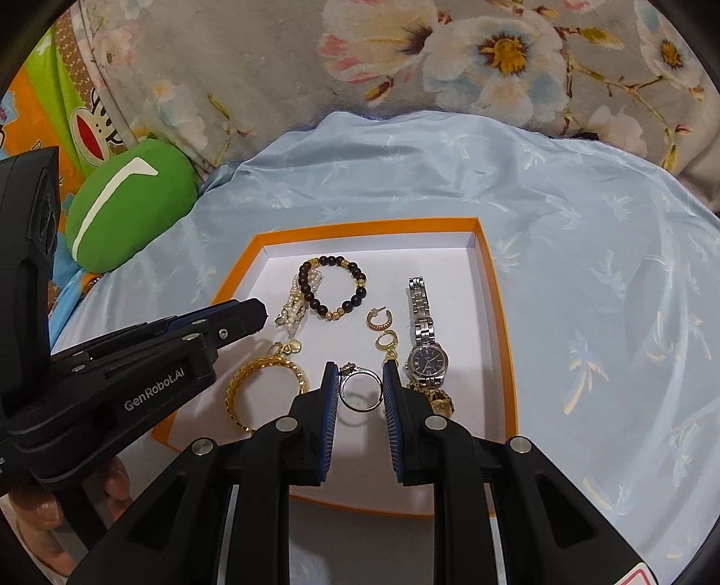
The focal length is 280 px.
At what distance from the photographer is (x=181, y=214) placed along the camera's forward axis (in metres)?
0.455

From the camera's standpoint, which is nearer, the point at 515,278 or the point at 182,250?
the point at 515,278

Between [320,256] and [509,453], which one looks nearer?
[509,453]

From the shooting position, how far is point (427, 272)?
0.217 m

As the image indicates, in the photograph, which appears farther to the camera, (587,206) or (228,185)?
(228,185)

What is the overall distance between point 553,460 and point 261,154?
526 mm

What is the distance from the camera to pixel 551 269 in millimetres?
188

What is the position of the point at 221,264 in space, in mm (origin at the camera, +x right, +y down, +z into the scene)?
(-162, -44, 291)

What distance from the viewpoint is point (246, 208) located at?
0.369 m

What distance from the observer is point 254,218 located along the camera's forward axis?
0.348m

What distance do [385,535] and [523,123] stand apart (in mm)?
498

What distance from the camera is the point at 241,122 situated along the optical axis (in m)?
0.396

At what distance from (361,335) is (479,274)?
4.02 inches

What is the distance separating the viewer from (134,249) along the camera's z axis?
40.9 cm

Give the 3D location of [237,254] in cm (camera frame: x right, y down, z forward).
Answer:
(-14.5, -5.6, 29.8)

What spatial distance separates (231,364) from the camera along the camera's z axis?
0.635 ft
